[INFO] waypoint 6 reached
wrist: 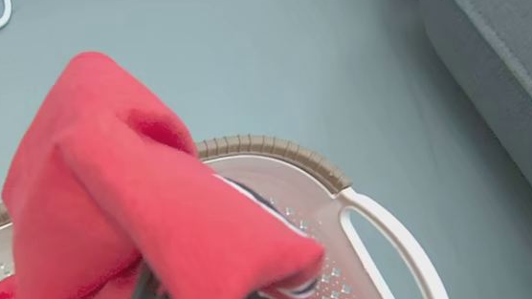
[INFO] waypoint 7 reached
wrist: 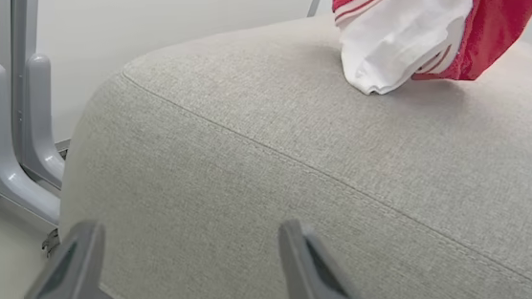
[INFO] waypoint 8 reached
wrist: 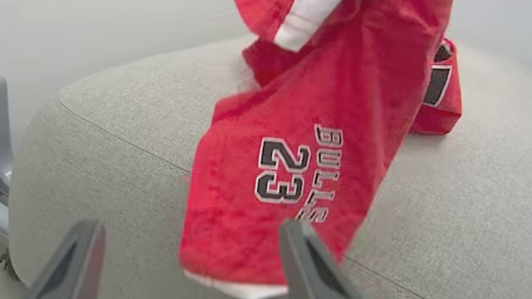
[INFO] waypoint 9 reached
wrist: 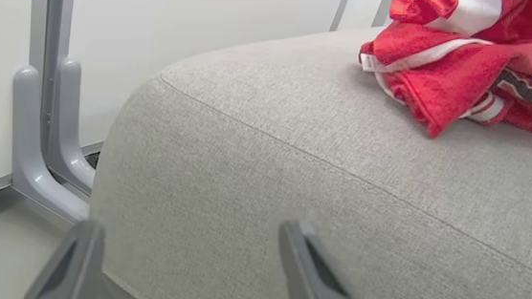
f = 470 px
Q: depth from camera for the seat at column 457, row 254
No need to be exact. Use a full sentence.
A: The distance between the lens and the seat at column 457, row 254 is 0.32 metres.
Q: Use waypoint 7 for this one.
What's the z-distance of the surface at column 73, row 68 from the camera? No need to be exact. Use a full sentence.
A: The distance between the lens and the surface at column 73, row 68 is 0.72 metres.
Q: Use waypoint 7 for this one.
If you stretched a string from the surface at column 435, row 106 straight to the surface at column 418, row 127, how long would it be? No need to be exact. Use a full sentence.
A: The straight-line distance between the surface at column 435, row 106 and the surface at column 418, row 127 is 0.06 metres.
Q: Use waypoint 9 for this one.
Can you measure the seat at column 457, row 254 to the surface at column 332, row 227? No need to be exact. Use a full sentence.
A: In the real scene, the seat at column 457, row 254 and the surface at column 332, row 227 are separated by 0.08 metres, point to point.
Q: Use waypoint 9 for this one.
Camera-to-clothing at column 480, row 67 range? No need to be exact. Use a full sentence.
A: The distance from the camera to the clothing at column 480, row 67 is 0.38 metres.
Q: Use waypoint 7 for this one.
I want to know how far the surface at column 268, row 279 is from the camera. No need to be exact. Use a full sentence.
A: The distance from the camera to the surface at column 268, row 279 is 0.35 metres.
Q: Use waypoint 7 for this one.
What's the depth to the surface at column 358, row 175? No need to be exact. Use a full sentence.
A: The camera sees the surface at column 358, row 175 at a depth of 0.34 metres.
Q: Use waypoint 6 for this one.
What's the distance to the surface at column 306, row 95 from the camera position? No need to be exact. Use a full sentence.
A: The distance from the camera to the surface at column 306, row 95 is 0.52 metres.
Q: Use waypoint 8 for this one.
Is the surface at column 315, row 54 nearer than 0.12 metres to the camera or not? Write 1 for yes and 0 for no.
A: 0
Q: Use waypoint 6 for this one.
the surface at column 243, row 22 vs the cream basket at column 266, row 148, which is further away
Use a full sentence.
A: Between the surface at column 243, row 22 and the cream basket at column 266, row 148, the object deeper in the scene is the surface at column 243, row 22.
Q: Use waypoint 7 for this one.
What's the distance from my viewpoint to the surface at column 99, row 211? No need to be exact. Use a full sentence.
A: The surface at column 99, row 211 has a depth from the camera of 0.43 metres.
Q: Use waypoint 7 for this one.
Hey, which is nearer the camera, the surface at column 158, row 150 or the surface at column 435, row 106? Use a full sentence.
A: Comparing the surface at column 158, row 150 with the surface at column 435, row 106, the nearer to the camera is the surface at column 158, row 150.
